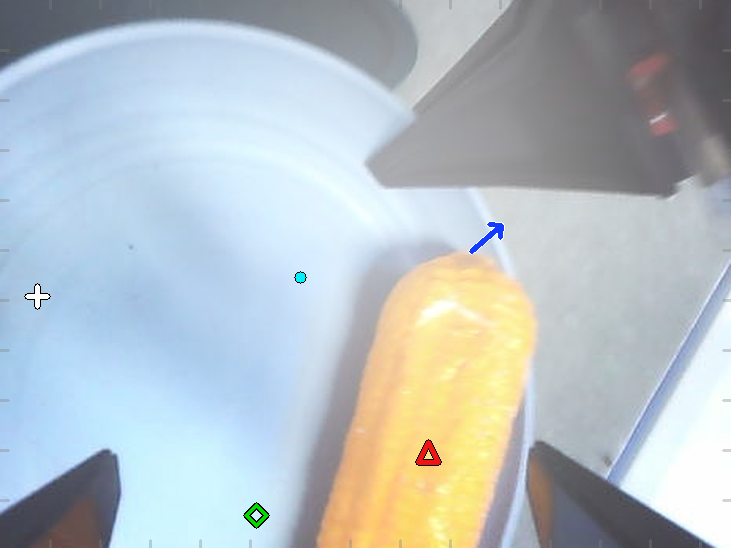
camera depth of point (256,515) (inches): 9.1
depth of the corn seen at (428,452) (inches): 8.6
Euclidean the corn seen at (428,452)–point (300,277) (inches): 2.9
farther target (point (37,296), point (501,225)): point (501,225)
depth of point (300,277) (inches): 9.7
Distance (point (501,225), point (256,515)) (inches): 7.9
